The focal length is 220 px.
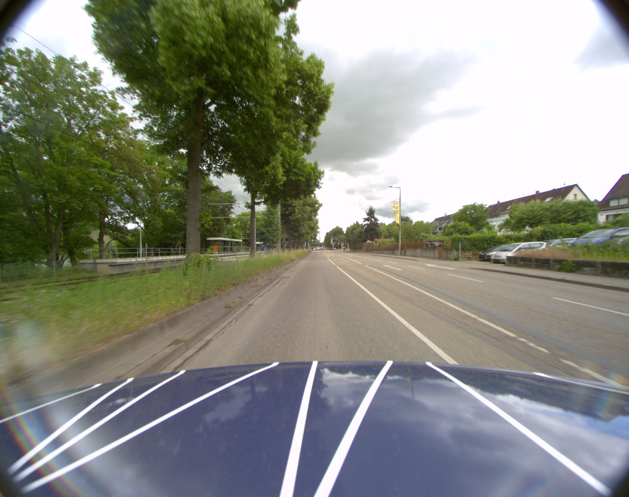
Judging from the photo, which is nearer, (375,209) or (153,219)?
(153,219)

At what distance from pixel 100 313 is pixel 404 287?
8823mm

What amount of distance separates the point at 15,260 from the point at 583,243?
110ft

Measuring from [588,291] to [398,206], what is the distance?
97.8 feet

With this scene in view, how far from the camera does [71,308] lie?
4.14 meters

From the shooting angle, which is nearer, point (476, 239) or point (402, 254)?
point (476, 239)

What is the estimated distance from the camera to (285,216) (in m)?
31.4

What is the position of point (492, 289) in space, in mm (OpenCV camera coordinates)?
(6661, 1435, 8301)

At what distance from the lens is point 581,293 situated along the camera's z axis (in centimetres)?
752

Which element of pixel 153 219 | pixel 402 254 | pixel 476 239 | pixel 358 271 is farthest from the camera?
pixel 402 254

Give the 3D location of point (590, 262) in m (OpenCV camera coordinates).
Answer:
(12.68, 0.52, 10.18)

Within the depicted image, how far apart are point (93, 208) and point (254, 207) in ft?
40.0

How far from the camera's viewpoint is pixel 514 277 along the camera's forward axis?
11.2m

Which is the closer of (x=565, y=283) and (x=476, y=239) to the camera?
(x=565, y=283)

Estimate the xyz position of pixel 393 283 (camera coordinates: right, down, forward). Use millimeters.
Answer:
(3550, 1459, 10082)

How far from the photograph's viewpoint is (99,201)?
17079 millimetres

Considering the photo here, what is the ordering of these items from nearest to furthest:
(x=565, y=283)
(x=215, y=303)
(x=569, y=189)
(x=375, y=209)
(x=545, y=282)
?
(x=215, y=303) < (x=565, y=283) < (x=545, y=282) < (x=569, y=189) < (x=375, y=209)

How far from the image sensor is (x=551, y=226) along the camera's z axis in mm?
22099

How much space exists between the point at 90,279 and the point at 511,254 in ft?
90.1

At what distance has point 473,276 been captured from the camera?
11779mm

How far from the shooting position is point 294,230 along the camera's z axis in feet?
128

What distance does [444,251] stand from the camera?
23.9 meters

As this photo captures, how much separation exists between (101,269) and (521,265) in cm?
2922
